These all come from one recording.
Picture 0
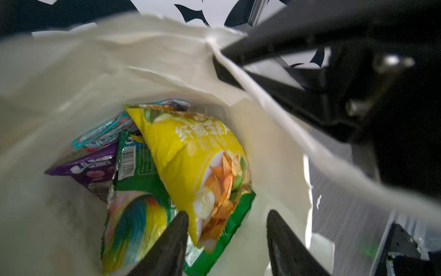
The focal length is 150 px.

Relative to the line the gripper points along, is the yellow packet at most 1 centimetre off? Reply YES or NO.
NO
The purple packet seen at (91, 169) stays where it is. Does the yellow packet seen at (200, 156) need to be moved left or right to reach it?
Left
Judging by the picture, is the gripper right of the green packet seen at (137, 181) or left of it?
Right
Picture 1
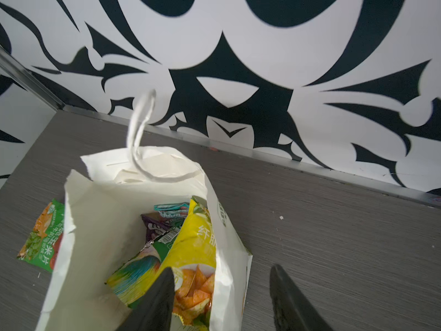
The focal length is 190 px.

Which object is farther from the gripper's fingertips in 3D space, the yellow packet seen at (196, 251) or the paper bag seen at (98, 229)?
The paper bag
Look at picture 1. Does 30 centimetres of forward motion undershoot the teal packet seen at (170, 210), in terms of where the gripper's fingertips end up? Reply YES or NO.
NO
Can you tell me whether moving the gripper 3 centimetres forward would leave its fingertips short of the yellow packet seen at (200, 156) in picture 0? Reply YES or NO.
YES
